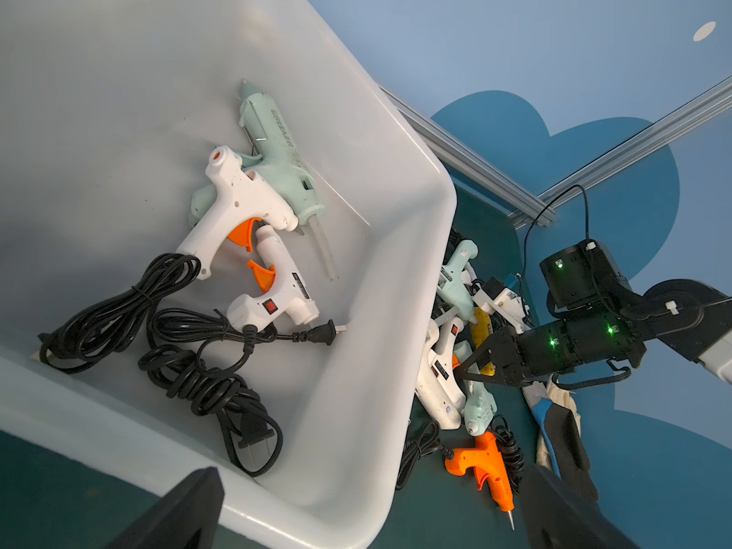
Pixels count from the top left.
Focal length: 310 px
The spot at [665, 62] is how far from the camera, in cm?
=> That's 49.8 cm.
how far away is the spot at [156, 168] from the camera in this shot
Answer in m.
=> Depth: 0.292 m.
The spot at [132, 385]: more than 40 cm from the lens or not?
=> nope
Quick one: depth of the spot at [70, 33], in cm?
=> Looks like 18.0 cm.
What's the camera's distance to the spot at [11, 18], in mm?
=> Its depth is about 156 mm.
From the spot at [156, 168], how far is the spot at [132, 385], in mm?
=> It comes to 181 mm.
